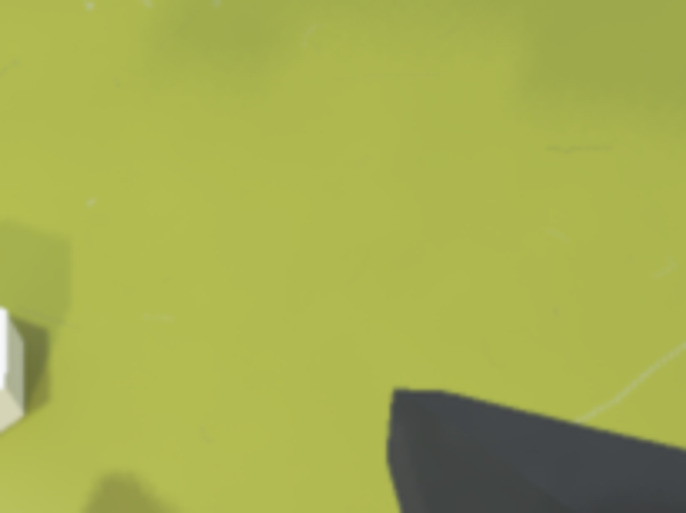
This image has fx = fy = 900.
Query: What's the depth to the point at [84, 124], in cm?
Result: It's 24.2 cm away.
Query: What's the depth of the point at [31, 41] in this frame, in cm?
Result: Roughly 25.8 cm from the viewpoint.
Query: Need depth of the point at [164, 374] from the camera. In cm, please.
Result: That's 20.4 cm.
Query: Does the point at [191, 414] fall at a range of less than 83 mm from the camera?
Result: Nope
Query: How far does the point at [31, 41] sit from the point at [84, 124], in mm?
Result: My estimate is 38 mm.
